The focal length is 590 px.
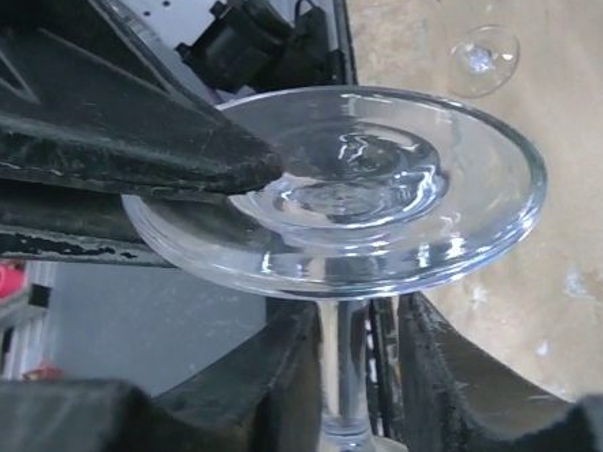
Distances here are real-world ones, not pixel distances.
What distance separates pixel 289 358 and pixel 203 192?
0.095 feet

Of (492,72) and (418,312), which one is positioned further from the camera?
(492,72)

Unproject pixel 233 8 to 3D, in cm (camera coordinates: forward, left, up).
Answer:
(50.7, 5.7, 18.6)

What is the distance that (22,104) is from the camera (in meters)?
0.091

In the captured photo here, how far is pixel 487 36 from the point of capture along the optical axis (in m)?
0.486

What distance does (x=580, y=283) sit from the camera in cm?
37.5

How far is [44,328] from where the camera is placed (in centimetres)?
82.5

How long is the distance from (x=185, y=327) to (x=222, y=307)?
54 mm

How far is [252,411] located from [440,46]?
50.5cm

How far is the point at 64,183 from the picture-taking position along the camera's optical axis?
90mm

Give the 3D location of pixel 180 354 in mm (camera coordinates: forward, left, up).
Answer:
(622, 120, -129)

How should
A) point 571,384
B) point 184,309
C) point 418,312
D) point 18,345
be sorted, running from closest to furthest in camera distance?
1. point 418,312
2. point 571,384
3. point 184,309
4. point 18,345

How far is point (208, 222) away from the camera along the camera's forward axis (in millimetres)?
94

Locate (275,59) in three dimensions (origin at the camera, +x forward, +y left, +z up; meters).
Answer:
(0.558, 0.023, 0.158)

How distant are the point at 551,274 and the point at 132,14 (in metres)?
0.388

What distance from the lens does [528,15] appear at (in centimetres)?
46.5

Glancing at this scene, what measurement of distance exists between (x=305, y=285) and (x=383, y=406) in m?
0.394

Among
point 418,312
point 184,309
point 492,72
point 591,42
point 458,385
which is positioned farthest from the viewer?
point 184,309

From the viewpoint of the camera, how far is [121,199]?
0.096m

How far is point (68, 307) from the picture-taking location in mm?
802

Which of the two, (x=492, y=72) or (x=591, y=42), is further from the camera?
(x=492, y=72)

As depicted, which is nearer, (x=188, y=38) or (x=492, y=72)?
(x=492, y=72)
